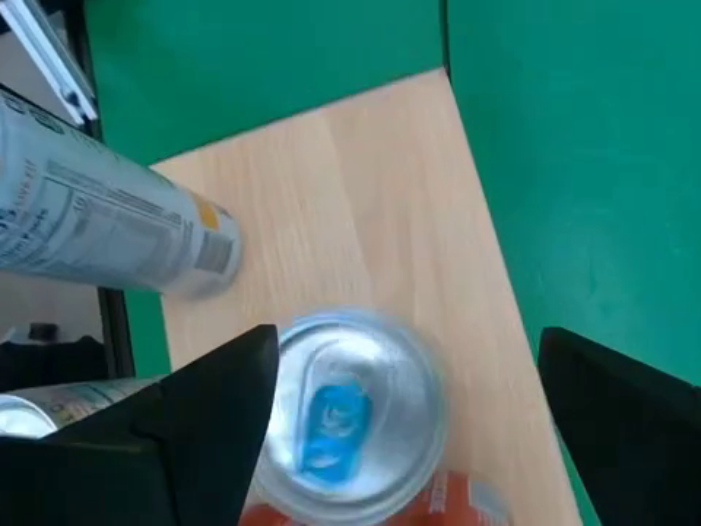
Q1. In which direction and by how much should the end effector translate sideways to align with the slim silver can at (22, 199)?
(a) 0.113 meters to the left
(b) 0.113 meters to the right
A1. (a) 0.113 meters to the left

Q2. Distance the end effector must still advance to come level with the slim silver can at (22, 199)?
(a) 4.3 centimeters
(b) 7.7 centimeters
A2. (a) 4.3 centimeters

